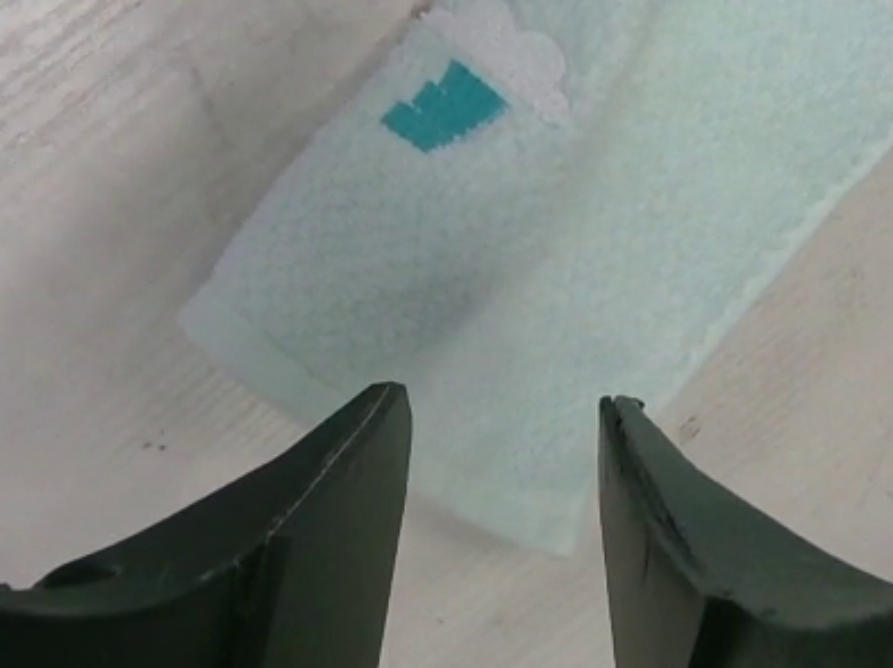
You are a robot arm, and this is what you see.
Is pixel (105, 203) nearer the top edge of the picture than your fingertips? Yes
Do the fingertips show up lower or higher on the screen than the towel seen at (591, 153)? Lower
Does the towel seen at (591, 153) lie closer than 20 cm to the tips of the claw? Yes
